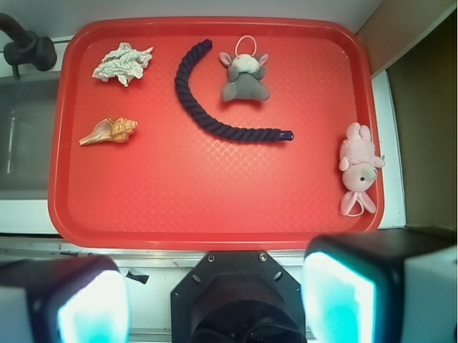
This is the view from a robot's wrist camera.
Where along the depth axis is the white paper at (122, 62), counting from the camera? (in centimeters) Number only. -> 28.7
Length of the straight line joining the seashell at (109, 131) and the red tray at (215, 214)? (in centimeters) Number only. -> 15.9
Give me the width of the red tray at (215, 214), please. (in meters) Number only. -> 0.409
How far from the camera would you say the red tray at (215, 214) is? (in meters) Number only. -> 0.290
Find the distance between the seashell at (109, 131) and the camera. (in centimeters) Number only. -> 27.3
